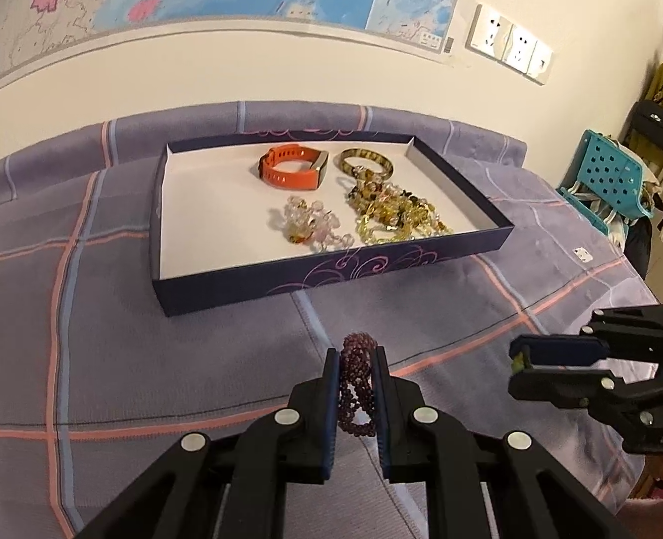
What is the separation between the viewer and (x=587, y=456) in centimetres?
12.4

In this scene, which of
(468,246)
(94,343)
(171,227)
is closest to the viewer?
(94,343)

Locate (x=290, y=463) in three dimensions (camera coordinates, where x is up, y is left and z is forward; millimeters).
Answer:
(-48, 11, 65)

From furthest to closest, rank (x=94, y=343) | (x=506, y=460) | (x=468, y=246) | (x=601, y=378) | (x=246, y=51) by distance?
1. (x=246, y=51)
2. (x=468, y=246)
3. (x=94, y=343)
4. (x=601, y=378)
5. (x=506, y=460)

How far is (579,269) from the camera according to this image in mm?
280

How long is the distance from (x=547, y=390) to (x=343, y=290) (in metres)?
0.137

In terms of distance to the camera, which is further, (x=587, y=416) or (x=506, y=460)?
(x=587, y=416)

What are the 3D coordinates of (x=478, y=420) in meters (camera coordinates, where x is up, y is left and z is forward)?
(-0.087, -0.084, 0.147)

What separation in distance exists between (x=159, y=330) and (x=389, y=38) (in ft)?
1.394

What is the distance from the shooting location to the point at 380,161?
0.340 meters

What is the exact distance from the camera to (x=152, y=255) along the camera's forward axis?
15.5 cm

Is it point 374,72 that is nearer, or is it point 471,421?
point 471,421

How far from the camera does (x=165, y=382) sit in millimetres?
135

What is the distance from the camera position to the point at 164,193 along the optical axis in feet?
0.779

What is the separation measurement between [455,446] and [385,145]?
35.2cm

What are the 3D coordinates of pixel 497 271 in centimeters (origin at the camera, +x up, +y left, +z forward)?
(-0.1, -14.8, 24.6)

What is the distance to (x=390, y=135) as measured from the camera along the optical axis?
347 mm

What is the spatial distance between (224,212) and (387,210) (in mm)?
136

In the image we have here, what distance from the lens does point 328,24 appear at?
0.950ft

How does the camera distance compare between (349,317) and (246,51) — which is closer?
(349,317)

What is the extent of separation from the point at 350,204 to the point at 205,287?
0.155m

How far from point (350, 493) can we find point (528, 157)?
2.528ft

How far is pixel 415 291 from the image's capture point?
0.699 ft
